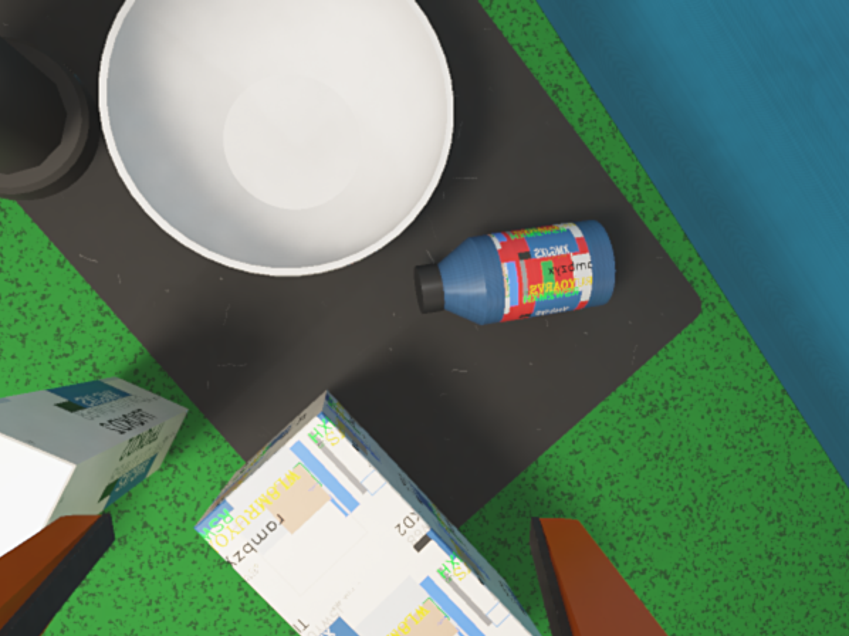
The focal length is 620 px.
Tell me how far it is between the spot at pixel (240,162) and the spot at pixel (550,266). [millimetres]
202
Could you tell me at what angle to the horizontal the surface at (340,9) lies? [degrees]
56
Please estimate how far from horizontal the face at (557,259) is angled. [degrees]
9
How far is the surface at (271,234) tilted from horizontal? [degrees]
41
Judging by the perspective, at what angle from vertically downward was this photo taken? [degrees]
8
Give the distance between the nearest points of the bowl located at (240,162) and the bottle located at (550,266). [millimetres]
27
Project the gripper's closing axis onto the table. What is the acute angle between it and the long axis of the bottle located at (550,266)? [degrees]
10
